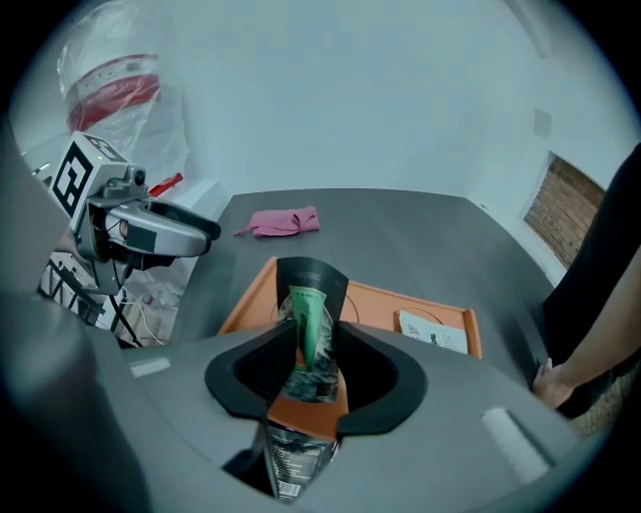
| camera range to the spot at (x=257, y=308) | 13.3 centimeters |
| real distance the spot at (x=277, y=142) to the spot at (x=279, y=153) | 3.4 centimeters |
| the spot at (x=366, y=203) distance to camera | 44.3 centimeters |
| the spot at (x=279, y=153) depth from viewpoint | 41.5 centimeters |
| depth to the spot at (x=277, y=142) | 39.2 centimeters |
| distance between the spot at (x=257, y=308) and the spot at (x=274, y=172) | 45.6 centimeters |
